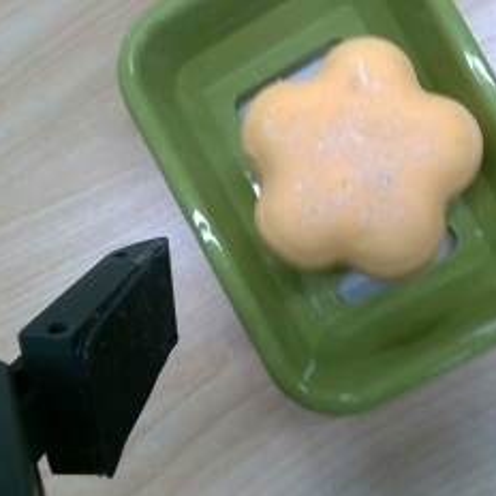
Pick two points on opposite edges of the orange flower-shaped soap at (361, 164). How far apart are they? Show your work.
Actual span ≈ 6.1 cm
Opposite edges: (250, 108), (445, 206)
Apparent span = √((445 − 250)² + (206 − 108)²) = 218 px
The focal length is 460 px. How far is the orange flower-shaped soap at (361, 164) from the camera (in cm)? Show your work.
Depth = focal length × actual span ÷ apparent span = 460 × 6.1 ÷ 218 = 12.9 cm
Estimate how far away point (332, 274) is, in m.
0.16
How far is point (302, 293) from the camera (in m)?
0.16
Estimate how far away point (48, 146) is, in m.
0.17
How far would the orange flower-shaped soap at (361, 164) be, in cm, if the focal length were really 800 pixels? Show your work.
Depth = focal length × actual span ÷ apparent span = 800 × 6.1 ÷ 218 = 22.4 cm
